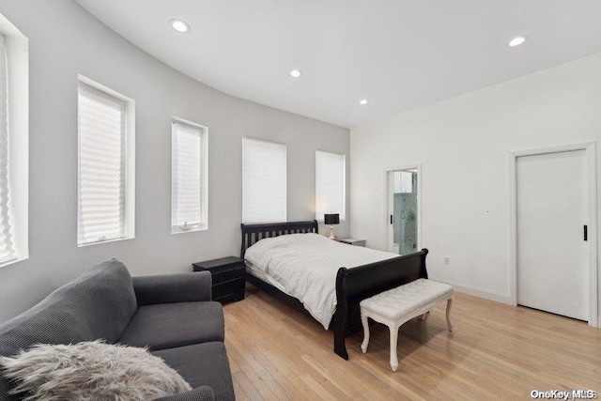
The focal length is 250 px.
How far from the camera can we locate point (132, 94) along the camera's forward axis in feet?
8.66

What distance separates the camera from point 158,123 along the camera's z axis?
9.59ft

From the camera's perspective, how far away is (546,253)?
3084mm

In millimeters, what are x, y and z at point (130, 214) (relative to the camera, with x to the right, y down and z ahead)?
(-1801, 149, 2646)

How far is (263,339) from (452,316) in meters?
2.22

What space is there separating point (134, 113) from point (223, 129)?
1.21 metres

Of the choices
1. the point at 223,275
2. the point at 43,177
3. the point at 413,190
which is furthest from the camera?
the point at 413,190

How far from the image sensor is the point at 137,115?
2.69 m

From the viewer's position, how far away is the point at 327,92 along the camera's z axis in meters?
3.68

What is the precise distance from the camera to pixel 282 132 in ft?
14.4

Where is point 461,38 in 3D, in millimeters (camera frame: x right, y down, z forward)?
(1567, -1572, 2438)

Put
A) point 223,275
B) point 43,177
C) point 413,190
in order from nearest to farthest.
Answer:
point 43,177
point 223,275
point 413,190

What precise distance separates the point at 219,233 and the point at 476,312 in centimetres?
350

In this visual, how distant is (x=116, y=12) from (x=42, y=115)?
3.65 feet

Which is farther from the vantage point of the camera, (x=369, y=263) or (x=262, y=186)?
(x=262, y=186)

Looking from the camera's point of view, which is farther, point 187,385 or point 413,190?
point 413,190

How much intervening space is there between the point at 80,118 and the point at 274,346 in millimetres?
2738

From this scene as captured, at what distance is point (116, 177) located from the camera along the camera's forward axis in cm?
258

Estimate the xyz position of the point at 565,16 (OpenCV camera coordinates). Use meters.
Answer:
(2.28, -1.58, 2.15)

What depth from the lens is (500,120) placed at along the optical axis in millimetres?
3375

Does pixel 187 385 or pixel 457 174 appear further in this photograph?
pixel 457 174

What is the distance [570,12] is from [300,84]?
2637 mm

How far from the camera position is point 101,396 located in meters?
0.82
